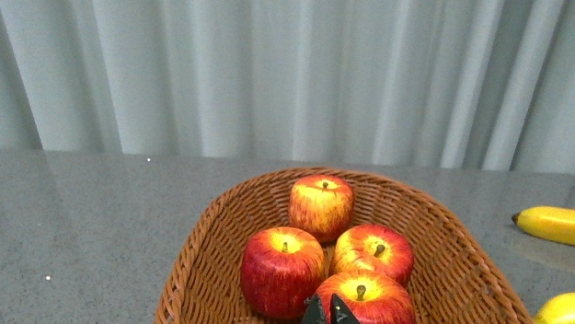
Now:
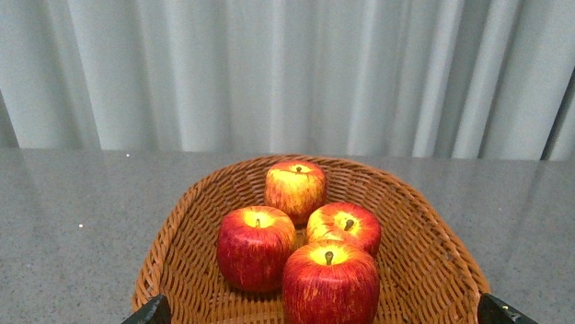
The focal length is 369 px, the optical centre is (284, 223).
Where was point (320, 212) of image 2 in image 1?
[349, 235]
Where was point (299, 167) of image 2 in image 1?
[325, 182]
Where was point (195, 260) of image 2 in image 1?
[217, 283]
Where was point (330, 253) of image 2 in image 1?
[362, 287]
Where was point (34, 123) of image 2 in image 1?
[57, 126]
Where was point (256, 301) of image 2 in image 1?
out of view
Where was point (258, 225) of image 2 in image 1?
[285, 249]
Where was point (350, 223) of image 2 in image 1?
[381, 248]
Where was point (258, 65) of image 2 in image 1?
[282, 70]
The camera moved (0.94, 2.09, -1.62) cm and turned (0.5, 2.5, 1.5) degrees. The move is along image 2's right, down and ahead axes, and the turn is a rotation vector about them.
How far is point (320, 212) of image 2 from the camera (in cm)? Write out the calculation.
Match in image 1: (349, 235)
Lens distortion: small
With the camera's turn undone = (349, 235) rotated by (-0.5, -2.5, -1.5) degrees = (333, 237)
Disparity in y = 237 - 212 = 25 px
Pixels from centre = 237 - 223 = 14 px
Depth = (focal length × move down - pixels from centre × move ahead) / disparity = (369 × 2.09 - 14 × (-1.62)) / 25 = (771.21 - (-22.68)) / 25 = 793.89 / 25 = 31.8 cm
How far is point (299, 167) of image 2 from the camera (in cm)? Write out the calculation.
Match in image 1: (325, 182)
Lens distortion: small
With the camera's turn undone = (325, 182) rotated by (-0.5, -2.5, -1.5) degrees = (308, 185)
Disparity in y = 185 - 167 = 18 px
Pixels from centre = 185 - 223 = -38 px
Depth = (focal length × move down - pixels from centre × move ahead) / disparity = (369 × 2.09 - (-38) × (-1.62)) / 18 = (771.21 - 61.56) / 18 = 709.65 / 18 = 39.4 cm
